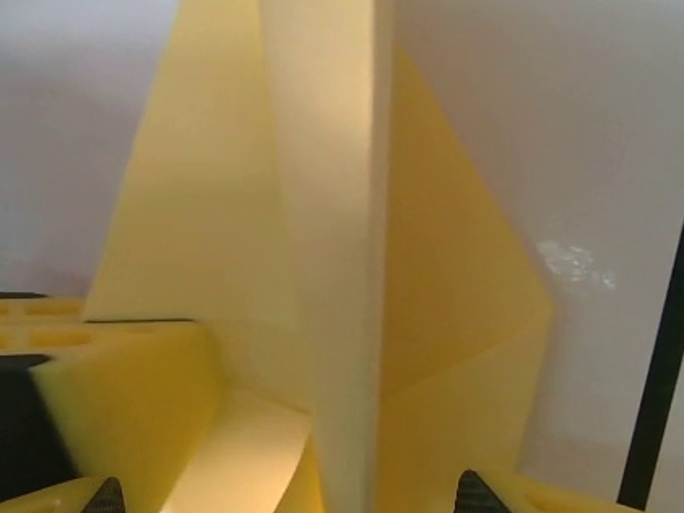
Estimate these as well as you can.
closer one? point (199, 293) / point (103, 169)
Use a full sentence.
Of point (199, 293) and point (103, 169), the camera is closer to point (199, 293).
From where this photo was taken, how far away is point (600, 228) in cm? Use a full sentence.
The camera is separated from point (600, 228) by 10 centimeters.
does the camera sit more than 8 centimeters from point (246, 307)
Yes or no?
Yes
